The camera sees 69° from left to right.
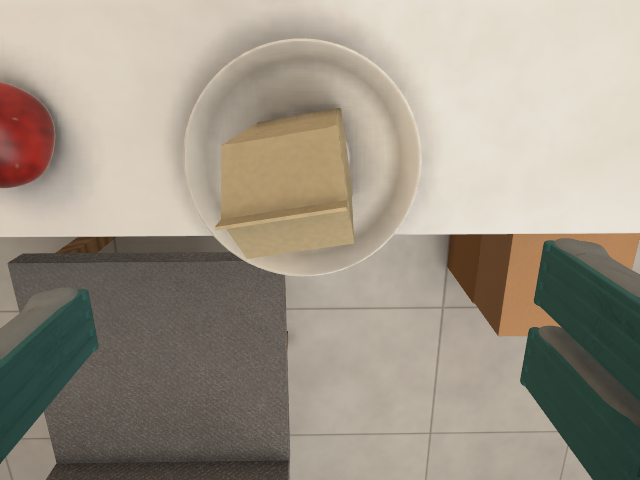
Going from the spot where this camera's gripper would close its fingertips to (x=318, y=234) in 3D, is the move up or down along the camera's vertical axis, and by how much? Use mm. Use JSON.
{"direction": "up", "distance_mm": 24}

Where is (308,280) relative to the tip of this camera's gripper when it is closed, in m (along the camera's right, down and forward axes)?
(-0.030, 0.091, 1.157)

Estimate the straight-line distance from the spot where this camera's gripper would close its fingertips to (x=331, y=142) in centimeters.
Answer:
17.1

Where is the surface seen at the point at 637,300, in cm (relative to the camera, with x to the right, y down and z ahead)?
(6.1, 1.2, 8.9)

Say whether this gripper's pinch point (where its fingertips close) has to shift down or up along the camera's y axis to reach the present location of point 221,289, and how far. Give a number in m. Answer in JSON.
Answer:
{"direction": "down", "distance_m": 0.064}

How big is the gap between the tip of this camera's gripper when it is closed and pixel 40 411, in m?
0.068

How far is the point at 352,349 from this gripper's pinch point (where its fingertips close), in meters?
1.274

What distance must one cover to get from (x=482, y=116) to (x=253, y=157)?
0.794 ft

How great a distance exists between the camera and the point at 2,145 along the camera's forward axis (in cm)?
36.9

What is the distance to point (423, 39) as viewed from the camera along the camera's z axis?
1.312 feet

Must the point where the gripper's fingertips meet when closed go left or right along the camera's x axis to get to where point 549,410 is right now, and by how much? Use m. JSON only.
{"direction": "right", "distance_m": 0.061}

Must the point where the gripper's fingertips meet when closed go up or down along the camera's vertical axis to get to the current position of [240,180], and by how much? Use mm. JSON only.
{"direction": "up", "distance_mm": 57}

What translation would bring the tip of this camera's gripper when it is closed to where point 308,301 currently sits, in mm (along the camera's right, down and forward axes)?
(-31, 152, 1178)

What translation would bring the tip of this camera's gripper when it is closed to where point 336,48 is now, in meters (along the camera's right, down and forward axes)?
(0.014, -0.169, 0.230)

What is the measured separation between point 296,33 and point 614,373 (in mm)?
373

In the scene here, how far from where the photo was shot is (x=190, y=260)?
2.564 feet

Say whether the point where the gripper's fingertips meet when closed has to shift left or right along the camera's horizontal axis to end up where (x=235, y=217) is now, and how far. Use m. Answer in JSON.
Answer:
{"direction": "left", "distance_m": 0.048}

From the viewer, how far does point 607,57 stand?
16.04 inches

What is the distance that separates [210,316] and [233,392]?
0.163 m

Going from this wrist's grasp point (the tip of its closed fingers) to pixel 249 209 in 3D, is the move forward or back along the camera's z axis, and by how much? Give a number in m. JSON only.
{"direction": "forward", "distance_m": 0.142}
